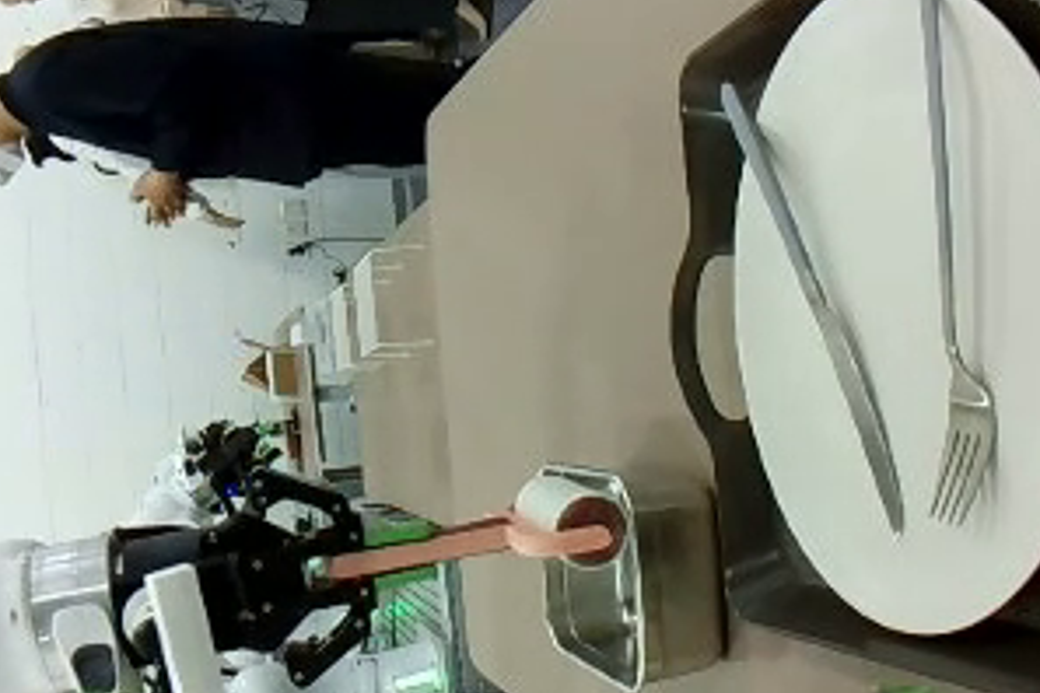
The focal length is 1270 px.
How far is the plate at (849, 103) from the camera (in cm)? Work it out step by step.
Actual size ~ 23.8 cm
Edge pixels: (919, 22), (919, 631)
Size in the image = 631 - 22 = 609 px
Depth = focal length * actual size / size in the image = 1270 * 23.8 / 609 = 49.6 cm
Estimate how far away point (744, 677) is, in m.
0.695
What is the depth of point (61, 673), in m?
0.677
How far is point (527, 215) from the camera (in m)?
1.023
